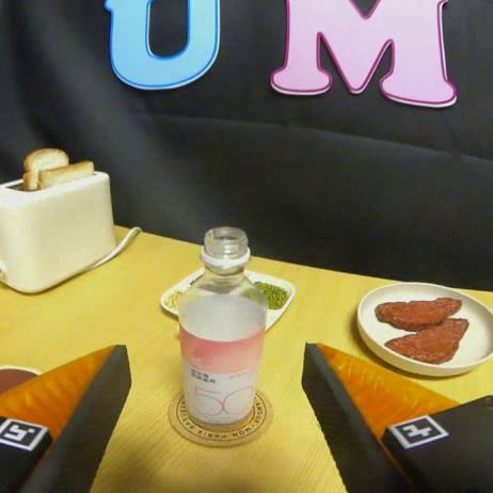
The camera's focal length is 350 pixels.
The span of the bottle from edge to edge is 5cm.
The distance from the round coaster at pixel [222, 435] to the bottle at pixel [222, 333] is 13cm.
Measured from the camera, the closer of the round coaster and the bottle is the bottle.
